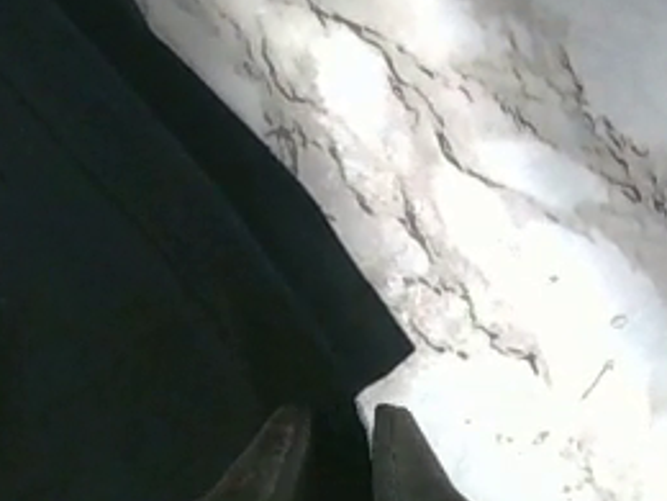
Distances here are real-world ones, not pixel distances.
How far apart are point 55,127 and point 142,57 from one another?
2.0cm

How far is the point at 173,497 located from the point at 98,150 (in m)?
0.07

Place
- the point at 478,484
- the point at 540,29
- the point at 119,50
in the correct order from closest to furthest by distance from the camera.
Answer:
1. the point at 119,50
2. the point at 540,29
3. the point at 478,484

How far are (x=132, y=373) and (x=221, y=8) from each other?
7.0 centimetres

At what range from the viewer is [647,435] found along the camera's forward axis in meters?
0.23

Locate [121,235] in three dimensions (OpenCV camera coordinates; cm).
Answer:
(-3.8, -0.3, 18.6)

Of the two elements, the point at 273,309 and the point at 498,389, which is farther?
the point at 498,389

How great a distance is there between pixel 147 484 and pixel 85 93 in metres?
0.07

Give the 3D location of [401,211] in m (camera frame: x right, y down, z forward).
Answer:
(0.014, -0.008, 0.205)

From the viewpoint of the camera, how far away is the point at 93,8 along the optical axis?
0.18 m

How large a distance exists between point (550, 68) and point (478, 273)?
4.4 cm

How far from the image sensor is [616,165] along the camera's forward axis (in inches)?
8.26

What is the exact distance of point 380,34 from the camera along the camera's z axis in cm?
19.7

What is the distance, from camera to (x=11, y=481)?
0.19 metres

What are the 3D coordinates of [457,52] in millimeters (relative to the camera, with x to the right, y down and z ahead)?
(25, -39, 200)

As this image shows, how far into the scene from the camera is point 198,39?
0.19 metres

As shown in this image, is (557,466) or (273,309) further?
(557,466)

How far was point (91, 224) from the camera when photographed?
0.605ft

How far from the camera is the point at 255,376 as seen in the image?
195 mm

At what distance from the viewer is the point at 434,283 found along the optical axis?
21.0cm

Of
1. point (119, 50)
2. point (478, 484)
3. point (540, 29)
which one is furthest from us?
point (478, 484)

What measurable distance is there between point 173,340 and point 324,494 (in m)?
0.05
